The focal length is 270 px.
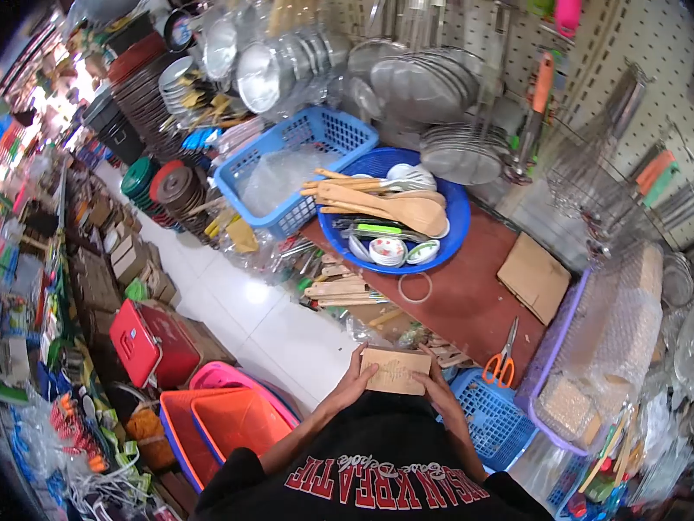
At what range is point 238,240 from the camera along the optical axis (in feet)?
3.52

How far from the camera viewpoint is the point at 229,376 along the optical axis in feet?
3.76

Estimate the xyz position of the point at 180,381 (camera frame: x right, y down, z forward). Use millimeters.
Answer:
(-819, 582, 1015)

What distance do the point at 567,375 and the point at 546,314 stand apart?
0.726ft

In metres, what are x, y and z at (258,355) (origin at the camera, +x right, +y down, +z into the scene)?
(-0.534, 0.564, 1.471)

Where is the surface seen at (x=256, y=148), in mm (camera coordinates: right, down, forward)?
(-284, -347, 744)

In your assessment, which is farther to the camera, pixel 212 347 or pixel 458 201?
pixel 212 347

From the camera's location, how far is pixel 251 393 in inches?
46.54

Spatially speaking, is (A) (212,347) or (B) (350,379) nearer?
(B) (350,379)

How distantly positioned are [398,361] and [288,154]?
0.66 metres

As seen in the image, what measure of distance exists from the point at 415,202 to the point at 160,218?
5.628 ft

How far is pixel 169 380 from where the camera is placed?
0.93 metres

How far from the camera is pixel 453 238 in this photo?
0.58 m

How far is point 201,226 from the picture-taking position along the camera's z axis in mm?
1309

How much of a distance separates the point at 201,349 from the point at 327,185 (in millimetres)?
1104

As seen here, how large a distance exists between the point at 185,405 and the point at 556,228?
4.690 feet

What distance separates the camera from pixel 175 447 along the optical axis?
2.018ft

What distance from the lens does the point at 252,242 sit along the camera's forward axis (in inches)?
42.13

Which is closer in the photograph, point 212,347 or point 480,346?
point 480,346

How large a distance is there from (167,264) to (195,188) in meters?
1.02

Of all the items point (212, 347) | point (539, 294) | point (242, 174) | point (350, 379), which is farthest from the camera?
point (212, 347)

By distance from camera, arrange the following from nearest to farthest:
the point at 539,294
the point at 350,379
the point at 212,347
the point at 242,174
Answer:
the point at 350,379 → the point at 539,294 → the point at 242,174 → the point at 212,347

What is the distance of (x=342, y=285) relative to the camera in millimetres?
1009
